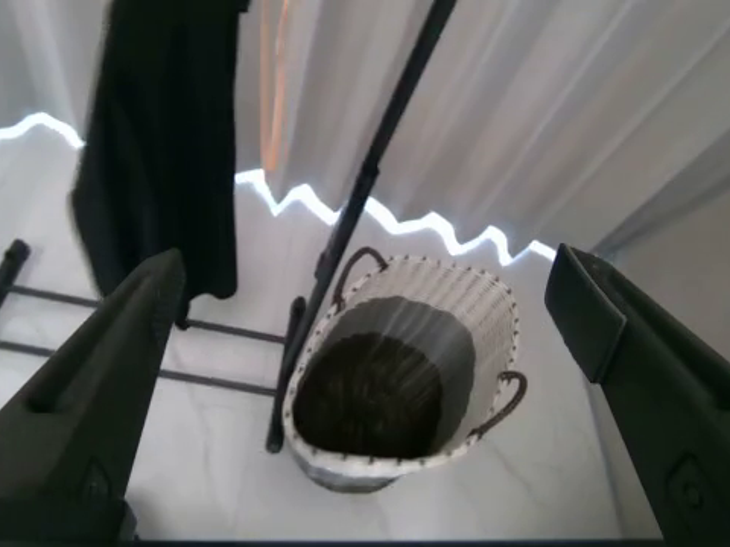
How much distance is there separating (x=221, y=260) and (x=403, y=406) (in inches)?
25.13

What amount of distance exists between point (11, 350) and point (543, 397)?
1354mm

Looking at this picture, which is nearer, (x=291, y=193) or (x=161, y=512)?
(x=161, y=512)

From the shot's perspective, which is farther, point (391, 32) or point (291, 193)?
point (291, 193)

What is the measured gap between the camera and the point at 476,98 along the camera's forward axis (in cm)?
121.0

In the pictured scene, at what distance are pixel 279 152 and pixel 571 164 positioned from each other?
796 mm

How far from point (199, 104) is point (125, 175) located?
0.400ft

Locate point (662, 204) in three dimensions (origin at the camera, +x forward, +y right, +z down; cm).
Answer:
(140.9, 82.1, -19.2)

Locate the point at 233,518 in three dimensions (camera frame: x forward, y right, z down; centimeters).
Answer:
(101.8, -27.8, 52.1)

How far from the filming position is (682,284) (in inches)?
51.62

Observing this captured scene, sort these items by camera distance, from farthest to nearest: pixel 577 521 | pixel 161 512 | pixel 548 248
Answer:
1. pixel 548 248
2. pixel 577 521
3. pixel 161 512

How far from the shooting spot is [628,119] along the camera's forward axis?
1.213 metres

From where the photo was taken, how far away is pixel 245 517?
40.40 inches

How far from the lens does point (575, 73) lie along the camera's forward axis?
1.127 m

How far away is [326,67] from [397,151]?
31.7 centimetres

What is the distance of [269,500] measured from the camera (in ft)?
3.469

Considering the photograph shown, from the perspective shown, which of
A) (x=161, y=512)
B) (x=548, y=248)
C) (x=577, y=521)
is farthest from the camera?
(x=548, y=248)

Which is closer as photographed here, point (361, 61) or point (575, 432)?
point (361, 61)

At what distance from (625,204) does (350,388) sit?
3.074ft

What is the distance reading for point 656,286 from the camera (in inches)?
54.41

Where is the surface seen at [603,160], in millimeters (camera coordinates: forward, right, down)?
(1328, 623, -298)

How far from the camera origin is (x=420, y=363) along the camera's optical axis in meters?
1.199

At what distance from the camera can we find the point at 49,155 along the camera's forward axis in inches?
51.25
